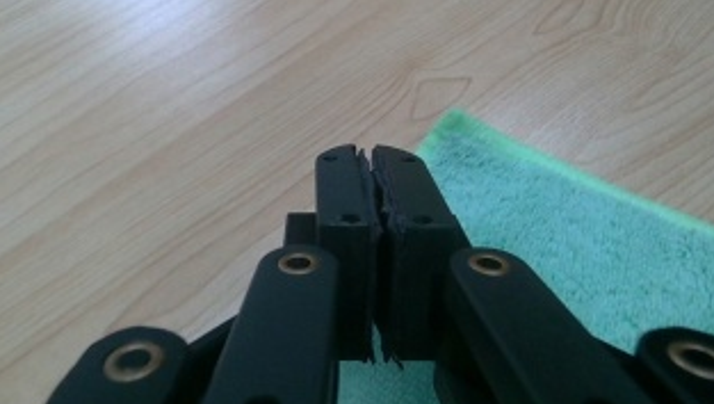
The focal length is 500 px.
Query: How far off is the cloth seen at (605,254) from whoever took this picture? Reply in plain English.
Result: I'd estimate 0.161 meters.
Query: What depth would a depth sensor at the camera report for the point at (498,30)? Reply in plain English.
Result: 0.207 meters or so.
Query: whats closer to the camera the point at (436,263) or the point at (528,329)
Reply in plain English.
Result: the point at (528,329)
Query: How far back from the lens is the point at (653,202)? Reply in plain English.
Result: About 0.171 meters from the camera.
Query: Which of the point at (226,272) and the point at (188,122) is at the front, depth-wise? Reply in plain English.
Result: The point at (226,272), I think.
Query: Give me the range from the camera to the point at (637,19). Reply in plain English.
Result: Close to 0.211 meters.
